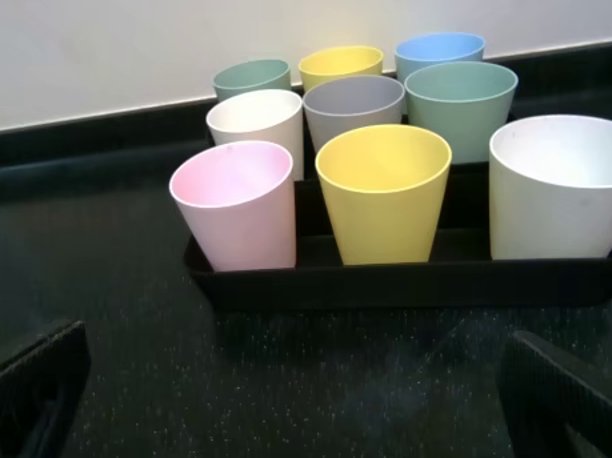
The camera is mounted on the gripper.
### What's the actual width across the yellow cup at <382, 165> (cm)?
Around 6.5 centimeters across.

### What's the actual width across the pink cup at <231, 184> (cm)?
Around 7.1 centimeters across.

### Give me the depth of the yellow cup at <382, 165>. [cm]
Depth: 29.0 centimeters.

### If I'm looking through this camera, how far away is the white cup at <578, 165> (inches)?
It's 9.8 inches away.

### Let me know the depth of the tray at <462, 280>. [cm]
Depth: 24.8 centimeters.

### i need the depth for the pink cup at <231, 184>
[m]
The depth is 0.308 meters.

